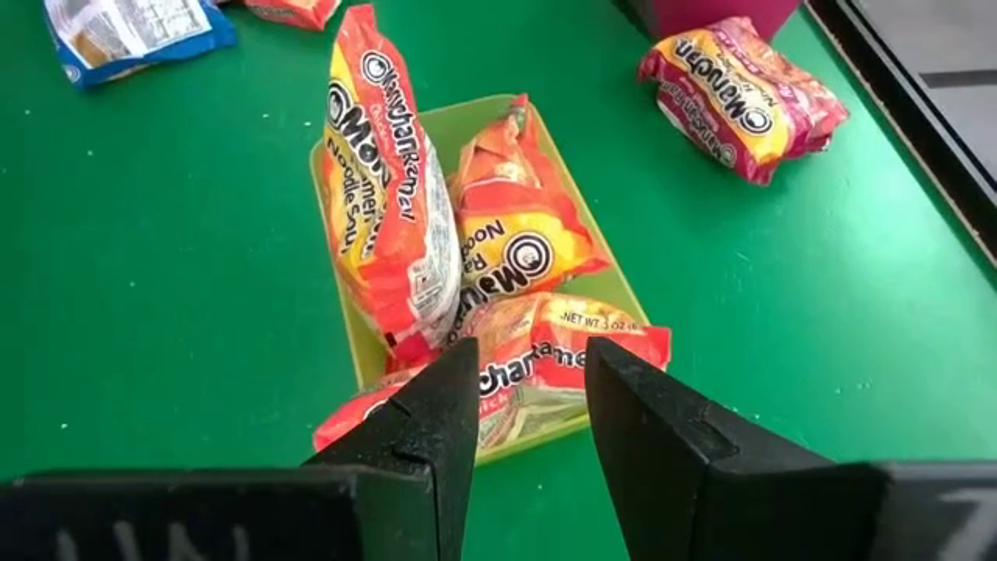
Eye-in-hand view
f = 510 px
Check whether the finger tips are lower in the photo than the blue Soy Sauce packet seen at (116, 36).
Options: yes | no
yes
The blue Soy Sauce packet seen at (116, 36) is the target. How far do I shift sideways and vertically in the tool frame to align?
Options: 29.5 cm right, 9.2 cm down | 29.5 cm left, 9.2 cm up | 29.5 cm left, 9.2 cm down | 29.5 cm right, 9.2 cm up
29.5 cm left, 9.2 cm up
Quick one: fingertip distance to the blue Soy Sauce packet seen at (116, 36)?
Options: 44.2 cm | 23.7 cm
44.2 cm
